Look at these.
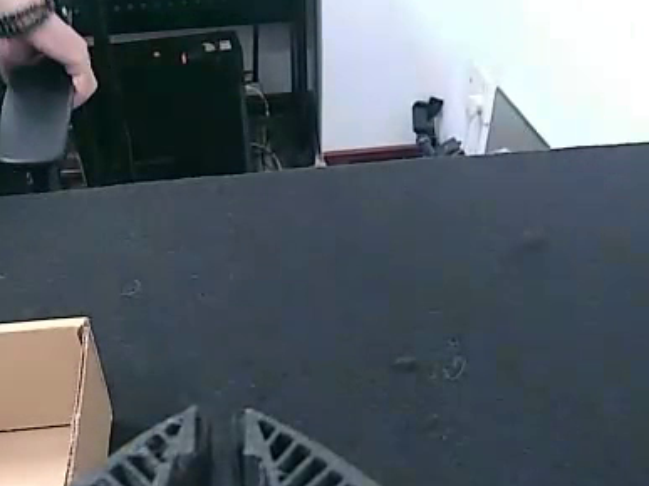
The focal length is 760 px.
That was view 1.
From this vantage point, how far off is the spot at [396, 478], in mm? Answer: 262 mm
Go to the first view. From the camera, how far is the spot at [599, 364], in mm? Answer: 305 mm
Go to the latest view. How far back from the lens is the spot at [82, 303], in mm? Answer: 346 mm
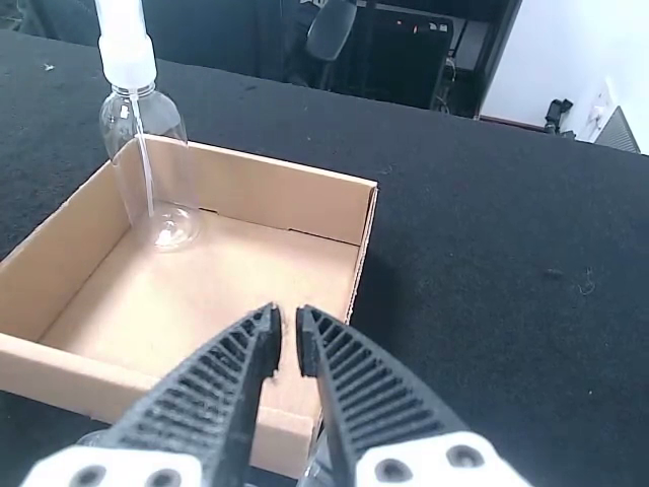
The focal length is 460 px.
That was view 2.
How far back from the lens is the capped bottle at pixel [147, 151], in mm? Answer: 236 mm
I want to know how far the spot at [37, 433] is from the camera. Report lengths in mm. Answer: 208 mm
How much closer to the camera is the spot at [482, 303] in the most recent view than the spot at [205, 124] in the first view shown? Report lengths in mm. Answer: 1102 mm
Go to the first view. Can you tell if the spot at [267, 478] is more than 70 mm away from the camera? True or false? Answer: True
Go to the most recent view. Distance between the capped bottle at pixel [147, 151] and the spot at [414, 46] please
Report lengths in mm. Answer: 1152 mm
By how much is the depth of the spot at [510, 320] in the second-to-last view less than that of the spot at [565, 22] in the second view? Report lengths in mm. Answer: 840 mm
